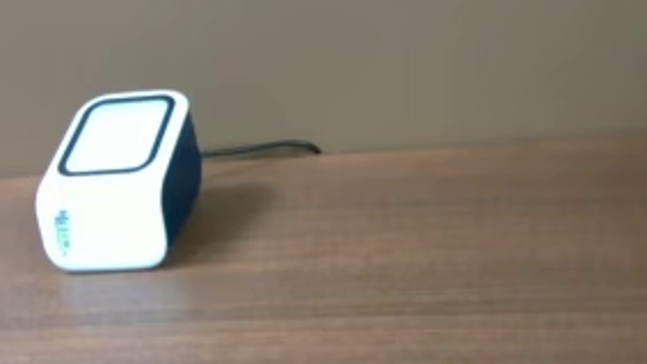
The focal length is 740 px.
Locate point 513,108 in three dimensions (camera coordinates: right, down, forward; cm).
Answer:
(16.0, -6.2, 61.2)

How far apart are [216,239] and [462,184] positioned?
0.619 feet

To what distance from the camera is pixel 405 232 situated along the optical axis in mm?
512

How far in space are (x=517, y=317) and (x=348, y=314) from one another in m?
0.10

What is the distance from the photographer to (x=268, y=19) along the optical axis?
60.8 cm

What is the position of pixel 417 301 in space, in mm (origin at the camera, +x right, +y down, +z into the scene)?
(56, 70, 437)

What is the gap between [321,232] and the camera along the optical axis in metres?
0.53

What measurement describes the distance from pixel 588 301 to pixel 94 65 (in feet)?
1.48

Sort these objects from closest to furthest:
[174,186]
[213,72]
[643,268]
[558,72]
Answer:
1. [643,268]
2. [174,186]
3. [558,72]
4. [213,72]

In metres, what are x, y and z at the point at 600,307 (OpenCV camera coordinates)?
(0.155, 0.070, 0.404)

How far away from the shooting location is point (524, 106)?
0.61 metres

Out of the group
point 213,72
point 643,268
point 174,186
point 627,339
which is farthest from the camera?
point 213,72

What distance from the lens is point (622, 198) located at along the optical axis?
0.51m

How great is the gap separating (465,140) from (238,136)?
19.8 centimetres

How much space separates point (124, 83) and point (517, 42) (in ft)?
1.10

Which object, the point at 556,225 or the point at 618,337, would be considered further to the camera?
the point at 556,225

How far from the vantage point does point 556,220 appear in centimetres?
49.4

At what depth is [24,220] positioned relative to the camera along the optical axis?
619 mm

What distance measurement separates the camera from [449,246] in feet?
1.60

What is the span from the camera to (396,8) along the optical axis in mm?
587

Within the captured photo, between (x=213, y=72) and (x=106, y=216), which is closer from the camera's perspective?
(x=106, y=216)

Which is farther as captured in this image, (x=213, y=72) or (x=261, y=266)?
(x=213, y=72)

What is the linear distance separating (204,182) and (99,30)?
153 mm
